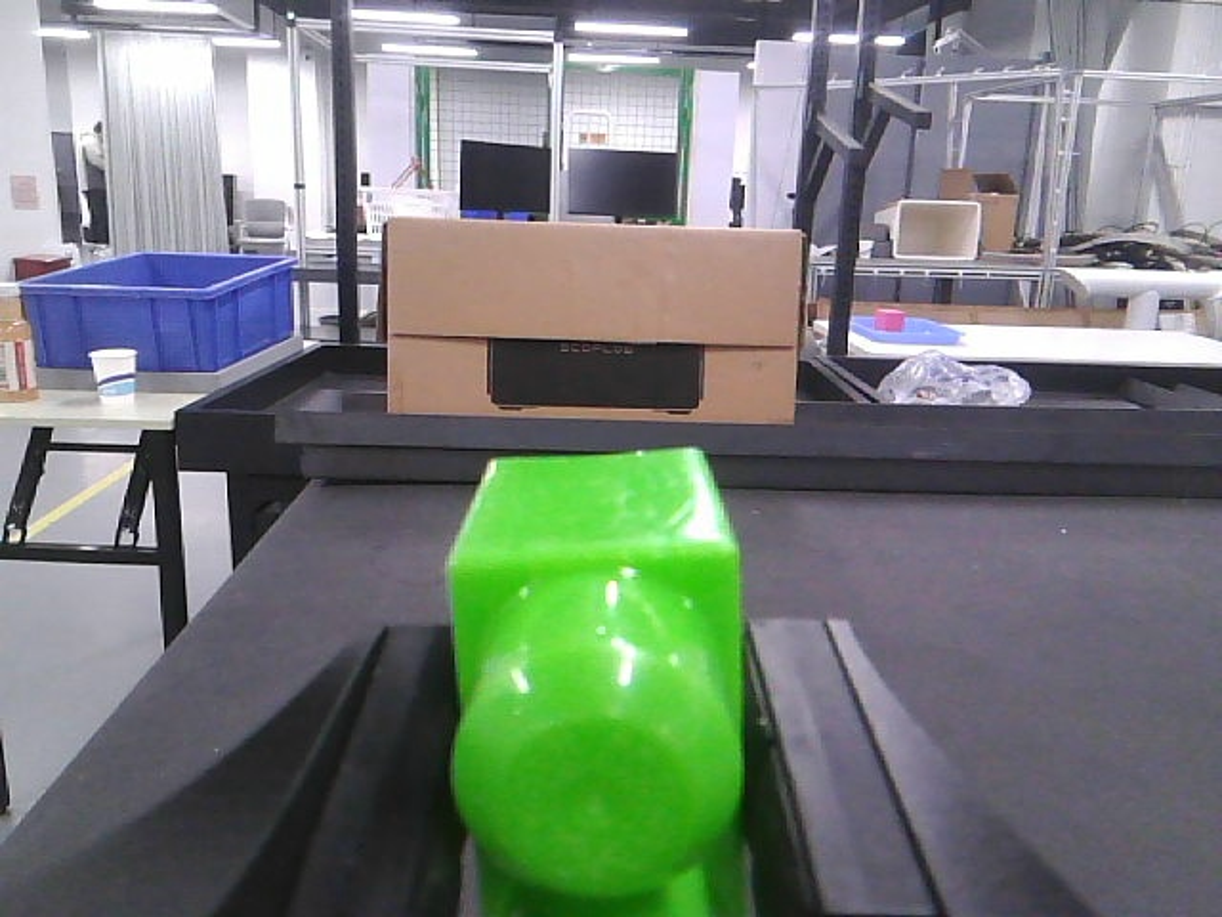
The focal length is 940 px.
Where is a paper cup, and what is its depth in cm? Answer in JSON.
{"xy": [117, 371], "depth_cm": 144.3}
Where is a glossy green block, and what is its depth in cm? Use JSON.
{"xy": [598, 707], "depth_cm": 8.1}
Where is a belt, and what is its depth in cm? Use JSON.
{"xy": [1032, 633], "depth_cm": 73.0}
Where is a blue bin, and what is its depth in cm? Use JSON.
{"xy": [153, 308], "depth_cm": 151.1}
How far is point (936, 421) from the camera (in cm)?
120.6
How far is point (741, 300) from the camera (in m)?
1.020
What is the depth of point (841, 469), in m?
1.037
